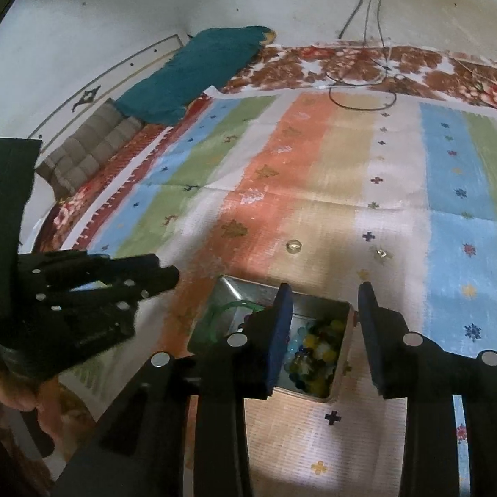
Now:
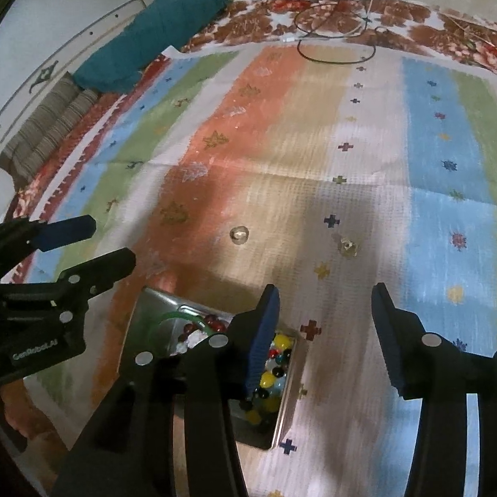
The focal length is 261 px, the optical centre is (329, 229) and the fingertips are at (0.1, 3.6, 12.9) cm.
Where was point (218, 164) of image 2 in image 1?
[271, 191]
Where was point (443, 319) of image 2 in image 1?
[460, 310]
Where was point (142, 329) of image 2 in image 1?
[208, 317]
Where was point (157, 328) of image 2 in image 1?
[220, 317]
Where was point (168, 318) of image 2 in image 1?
[231, 309]
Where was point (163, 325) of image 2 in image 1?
[225, 315]
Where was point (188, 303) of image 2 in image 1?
[250, 297]
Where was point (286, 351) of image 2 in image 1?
[341, 332]
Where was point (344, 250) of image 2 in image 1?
[380, 258]
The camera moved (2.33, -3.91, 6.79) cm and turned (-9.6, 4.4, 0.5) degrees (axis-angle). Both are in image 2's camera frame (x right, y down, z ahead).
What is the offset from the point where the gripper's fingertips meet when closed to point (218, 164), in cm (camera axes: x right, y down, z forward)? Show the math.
Match in image 1: (271, 191)
Lens distortion: too large to triangulate
Depth ≈ 31.3 cm
Right of the camera ≈ -14.6 cm
Down from the camera ≈ -8.5 cm
Offset = (right, down, depth) - fingertips = (-14.6, -8.5, 31.3) - (0.1, 3.6, 12.9) = (-14.7, -12.1, 18.4) cm
If I closed now, would that point be between the fingertips? no
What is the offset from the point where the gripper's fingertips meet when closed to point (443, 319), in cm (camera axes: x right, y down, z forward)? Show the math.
Match in image 1: (460, 310)
Lens distortion: significant, but it mostly cancels in the depth
With the camera's turn undone = (460, 310) rotated by (9.6, -4.4, -0.5) degrees = (432, 261)
Parallax in y = 261 - 319 = -58 px
Pixels from centre = 261 - 229 = 32 px
Depth = (focal length * move down - pixels from centre * move ahead) / parallax = (261 * (-3.91) - 32 * 6.79) / (-58) = (-1020.51 - 217.28) / (-58) = -1237.79 / (-58) = 21.3 cm
Right of the camera ≈ 10.5 cm
Down from the camera ≈ 8.3 cm
Offset = (right, down, depth) - fingertips = (10.5, 8.3, 21.3) - (0.1, 3.6, 12.9) = (10.4, 4.7, 8.4) cm
If I closed now, would that point be between the fingertips? no
